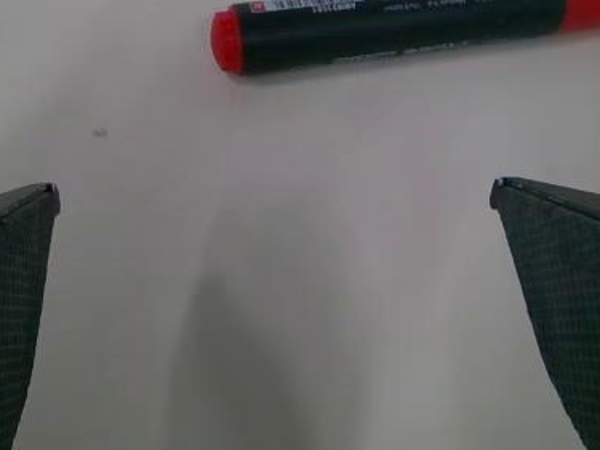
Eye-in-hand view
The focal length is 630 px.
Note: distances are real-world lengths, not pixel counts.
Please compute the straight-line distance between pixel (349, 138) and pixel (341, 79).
2.1 centimeters.

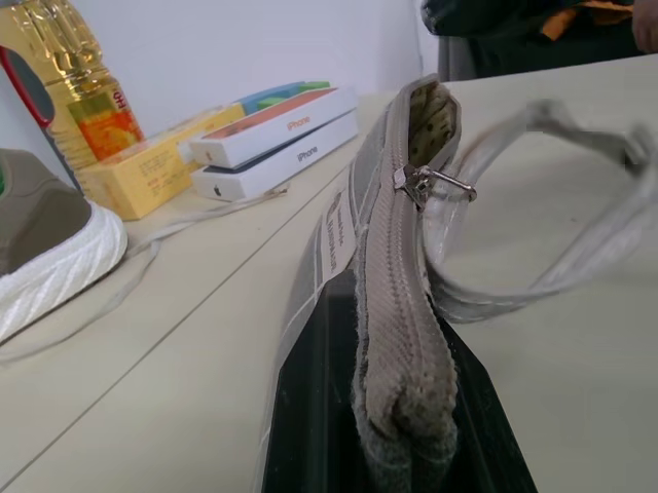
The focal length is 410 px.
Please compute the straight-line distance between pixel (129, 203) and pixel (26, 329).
16.9 centimeters.

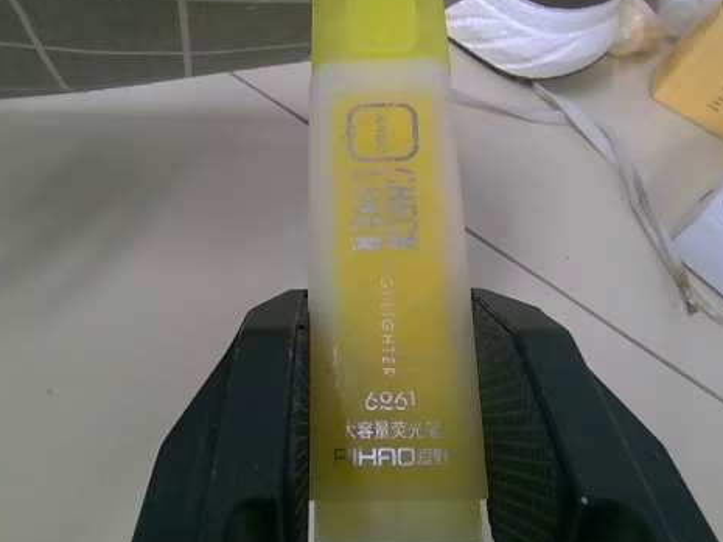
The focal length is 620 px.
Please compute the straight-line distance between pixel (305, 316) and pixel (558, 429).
3.9 centimeters.

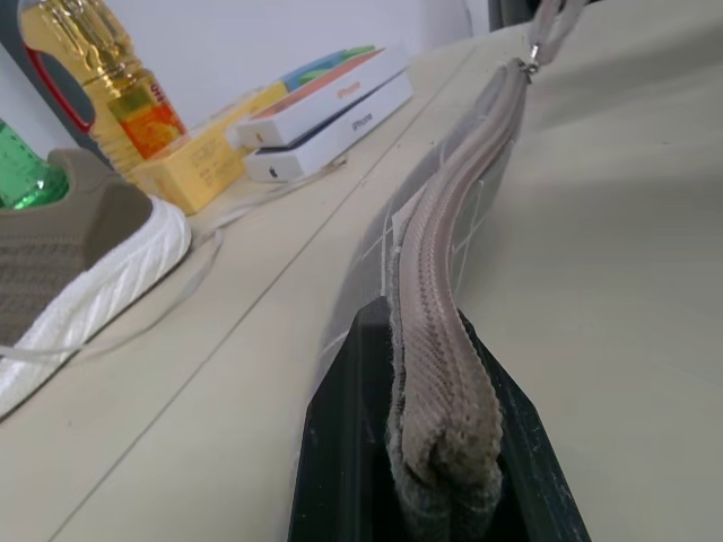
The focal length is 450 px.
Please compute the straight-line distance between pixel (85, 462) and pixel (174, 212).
21.1 centimeters.

